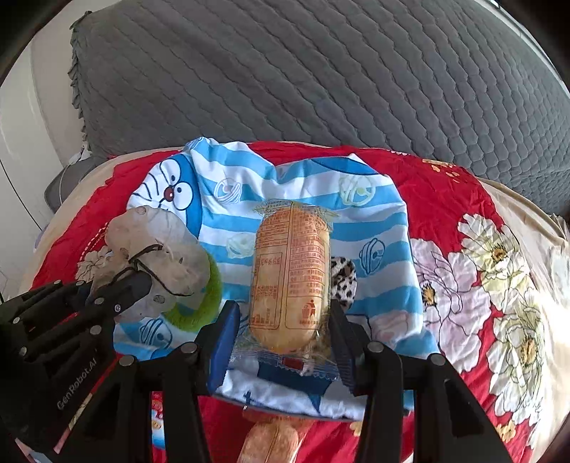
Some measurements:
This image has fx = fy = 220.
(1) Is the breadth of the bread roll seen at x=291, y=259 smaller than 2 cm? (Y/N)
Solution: N.
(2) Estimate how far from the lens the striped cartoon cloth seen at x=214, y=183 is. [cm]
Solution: 23.9 cm or so.
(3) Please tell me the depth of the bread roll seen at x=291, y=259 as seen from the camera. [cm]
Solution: Approximately 10.8 cm.
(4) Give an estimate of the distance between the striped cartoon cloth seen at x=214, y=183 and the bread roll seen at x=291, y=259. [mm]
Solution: About 175 mm apart.
